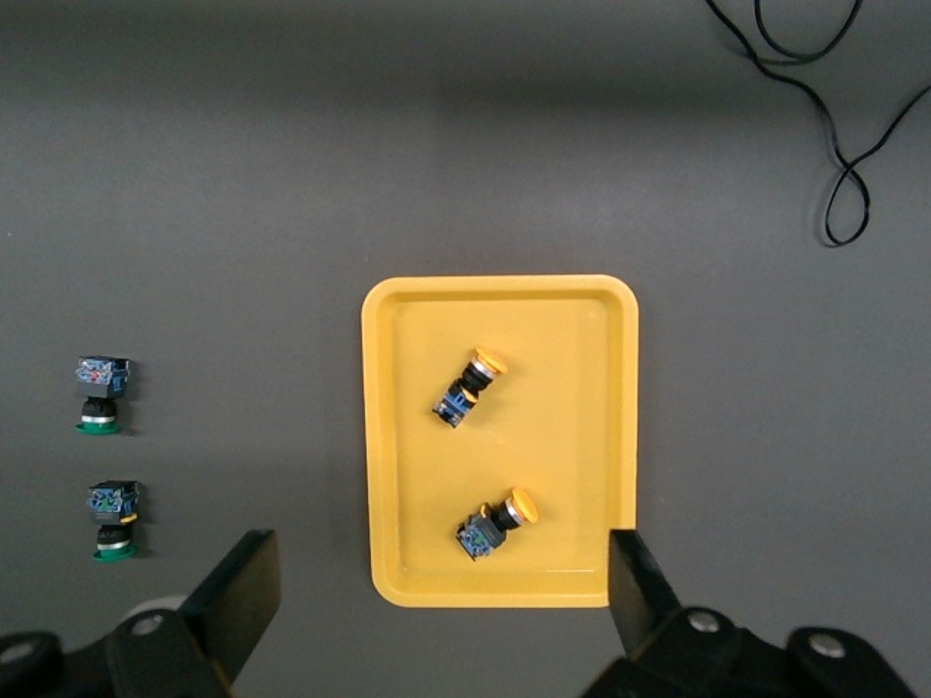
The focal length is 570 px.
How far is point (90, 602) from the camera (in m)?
0.622
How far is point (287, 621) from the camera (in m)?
0.614
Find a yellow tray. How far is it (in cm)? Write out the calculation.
Position in the image: (582, 435)
Opposite edges: (499, 277), (499, 607)
Apparent span = 607 - 277 = 330 px
Actual span ≈ 33.2 cm
Depth = focal length · actual span / apparent span = 570 · 33.2 / 330 = 57.3 cm
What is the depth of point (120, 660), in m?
0.096
